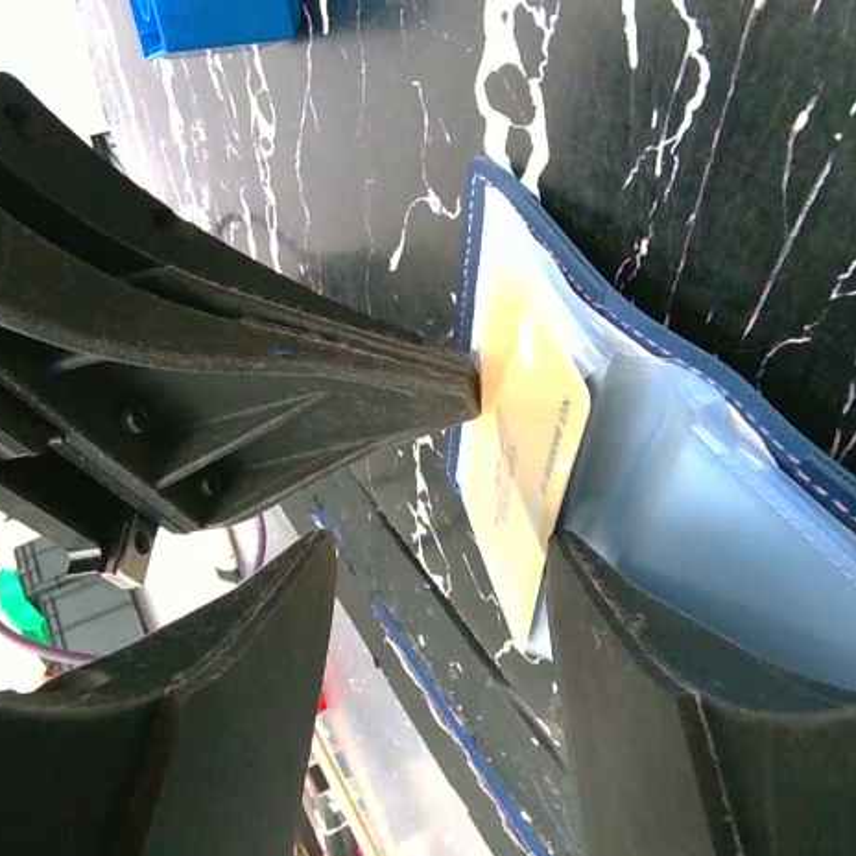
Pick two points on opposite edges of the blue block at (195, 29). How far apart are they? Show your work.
Real size ≈ 4.7 cm
Endpoints: (137, 29), (296, 29)
Size in the image = 296 - 137 = 159 px
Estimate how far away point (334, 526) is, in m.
0.397
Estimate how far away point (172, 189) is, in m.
0.456
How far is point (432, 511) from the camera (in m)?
0.258
